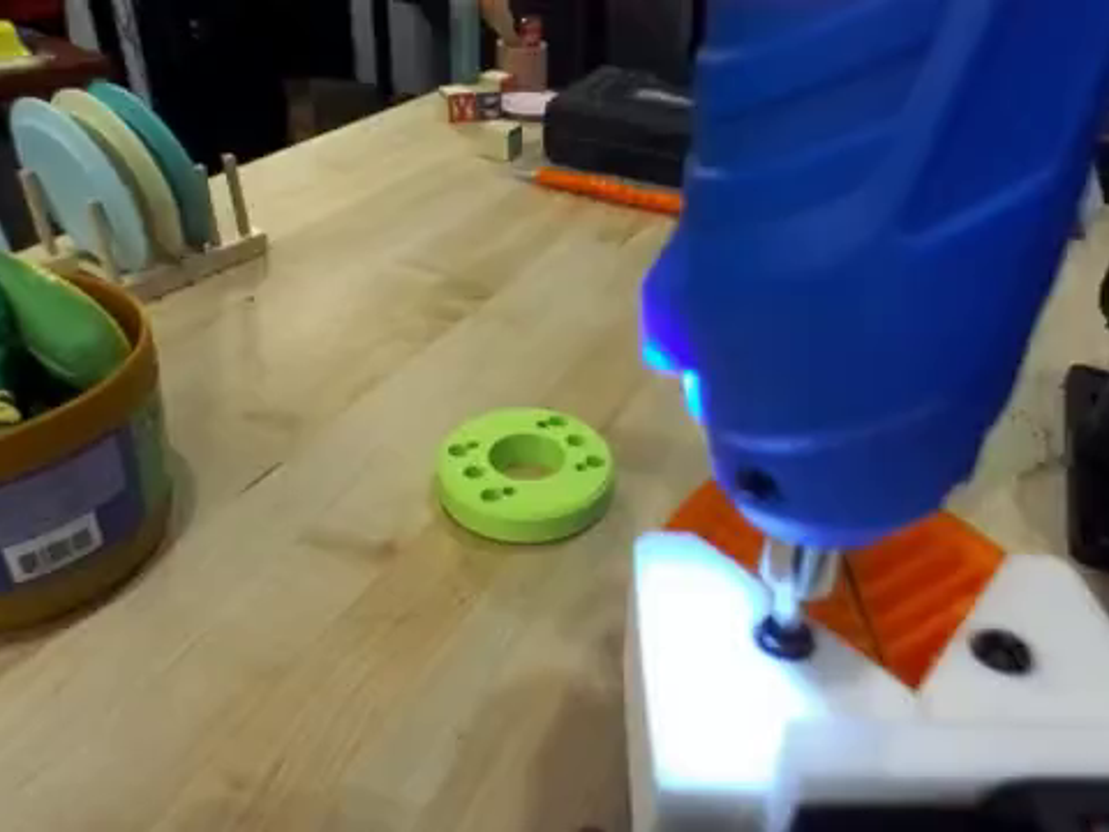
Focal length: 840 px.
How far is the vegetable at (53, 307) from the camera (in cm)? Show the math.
Physical size ≈ 3.0 cm
Edge pixels: (22, 339), (76, 285)
Size in pixels = √((76 − 22)² + (339 − 285)²) = 76 px
Depth = focal length × physical size ÷ size in pixels = 840 × 3.0 ÷ 76 = 33.2 cm
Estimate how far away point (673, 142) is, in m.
0.771
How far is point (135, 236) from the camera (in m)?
0.531
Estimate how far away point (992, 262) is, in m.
0.110
